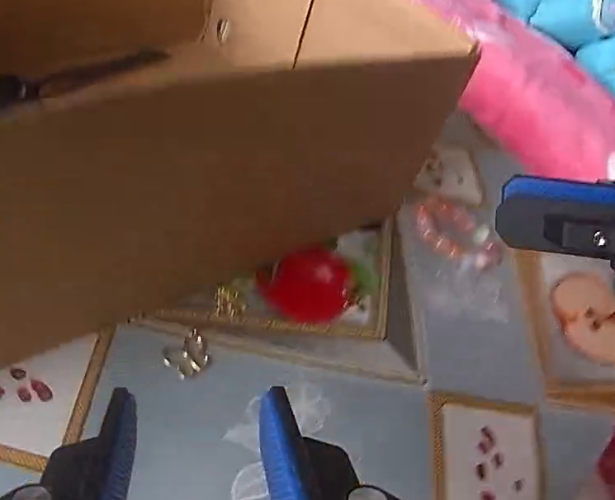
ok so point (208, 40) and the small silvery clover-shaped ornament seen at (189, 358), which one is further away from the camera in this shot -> point (208, 40)
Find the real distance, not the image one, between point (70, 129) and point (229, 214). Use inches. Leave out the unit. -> 3.2
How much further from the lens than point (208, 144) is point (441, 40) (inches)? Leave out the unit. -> 3.4
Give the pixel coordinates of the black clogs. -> Not in view
